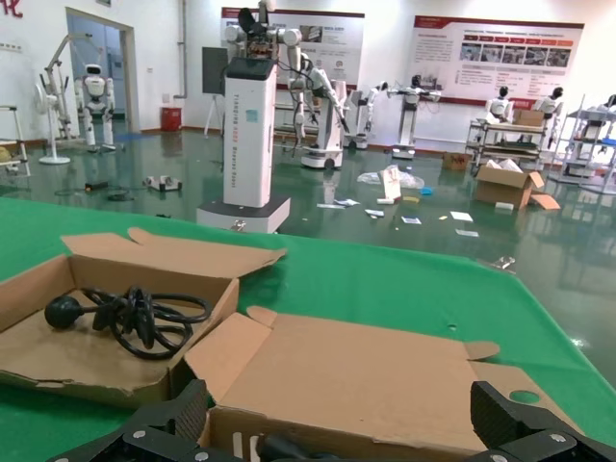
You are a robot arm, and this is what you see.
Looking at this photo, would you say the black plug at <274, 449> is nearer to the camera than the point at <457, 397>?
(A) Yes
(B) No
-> A
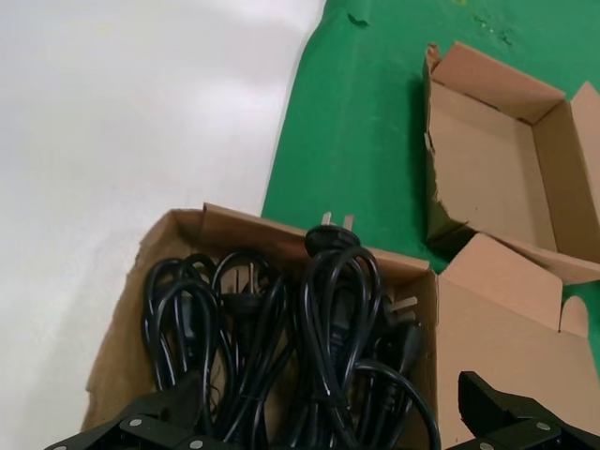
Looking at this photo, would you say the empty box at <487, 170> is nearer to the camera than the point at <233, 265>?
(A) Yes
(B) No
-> B
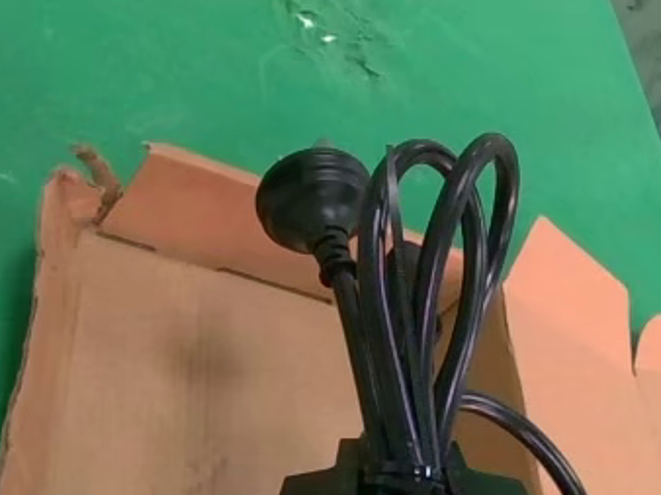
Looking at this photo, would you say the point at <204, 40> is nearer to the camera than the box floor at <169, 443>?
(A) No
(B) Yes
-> A
